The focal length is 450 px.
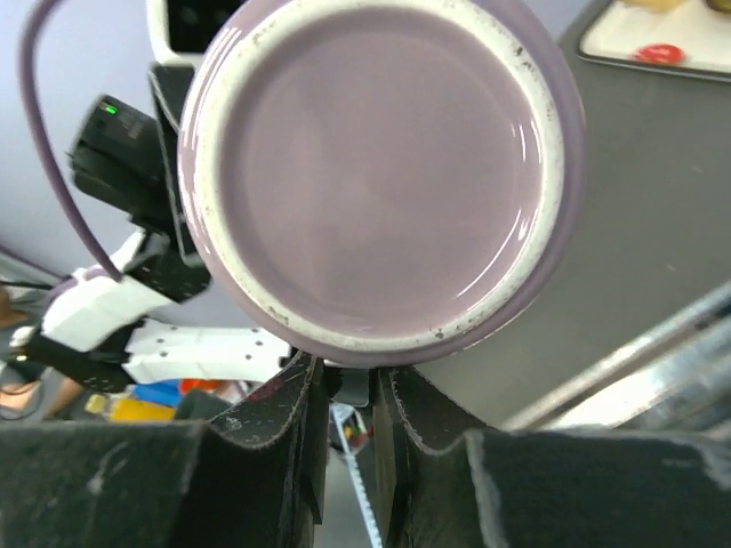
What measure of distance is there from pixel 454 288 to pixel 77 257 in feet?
2.490

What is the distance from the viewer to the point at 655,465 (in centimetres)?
3.3

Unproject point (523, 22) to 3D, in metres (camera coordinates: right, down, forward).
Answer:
(0.028, -0.046, 0.079)

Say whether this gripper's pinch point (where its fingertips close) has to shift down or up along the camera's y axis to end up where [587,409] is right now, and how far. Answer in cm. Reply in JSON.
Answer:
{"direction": "down", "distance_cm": 9.7}

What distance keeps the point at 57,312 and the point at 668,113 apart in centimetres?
67.2

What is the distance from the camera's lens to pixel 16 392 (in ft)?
1.570

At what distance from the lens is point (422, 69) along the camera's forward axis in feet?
0.272

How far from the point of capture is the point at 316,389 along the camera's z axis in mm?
93

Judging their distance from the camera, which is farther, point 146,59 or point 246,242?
point 146,59

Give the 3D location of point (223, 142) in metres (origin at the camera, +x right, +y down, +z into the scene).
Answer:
(-0.027, -0.026, 0.086)

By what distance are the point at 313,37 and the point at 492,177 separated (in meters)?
0.042

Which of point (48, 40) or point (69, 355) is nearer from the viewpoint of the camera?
point (69, 355)

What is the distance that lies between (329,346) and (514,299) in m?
0.039

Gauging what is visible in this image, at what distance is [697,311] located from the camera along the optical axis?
366 millimetres

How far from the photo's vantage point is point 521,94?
0.080m

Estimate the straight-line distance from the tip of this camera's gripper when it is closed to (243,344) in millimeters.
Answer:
387

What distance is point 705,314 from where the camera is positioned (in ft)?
1.181

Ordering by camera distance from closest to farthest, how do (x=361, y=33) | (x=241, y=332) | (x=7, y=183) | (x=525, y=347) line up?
1. (x=361, y=33)
2. (x=525, y=347)
3. (x=241, y=332)
4. (x=7, y=183)

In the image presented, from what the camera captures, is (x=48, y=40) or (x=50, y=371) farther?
(x=48, y=40)

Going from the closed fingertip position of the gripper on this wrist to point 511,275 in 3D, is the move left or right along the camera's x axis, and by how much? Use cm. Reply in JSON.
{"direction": "right", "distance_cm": 3.2}

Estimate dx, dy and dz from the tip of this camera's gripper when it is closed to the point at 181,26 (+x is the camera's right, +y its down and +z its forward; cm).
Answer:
(-9.5, -15.5, 8.9)

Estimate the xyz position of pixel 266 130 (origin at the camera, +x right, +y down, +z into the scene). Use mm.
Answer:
(-20, -29, 88)

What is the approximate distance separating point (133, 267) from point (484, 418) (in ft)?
1.201

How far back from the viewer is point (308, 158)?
8.9 centimetres

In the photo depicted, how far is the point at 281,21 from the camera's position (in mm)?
77

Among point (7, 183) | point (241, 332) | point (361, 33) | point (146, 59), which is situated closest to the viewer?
point (361, 33)

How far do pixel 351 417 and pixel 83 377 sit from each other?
32.9 cm
